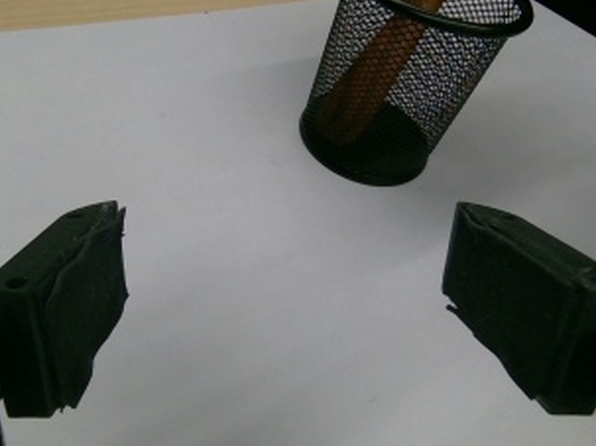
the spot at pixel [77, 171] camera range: 20.7 cm
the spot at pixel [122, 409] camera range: 14.7 cm
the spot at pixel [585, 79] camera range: 41.1 cm
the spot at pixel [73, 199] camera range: 19.6 cm
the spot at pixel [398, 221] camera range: 24.1 cm
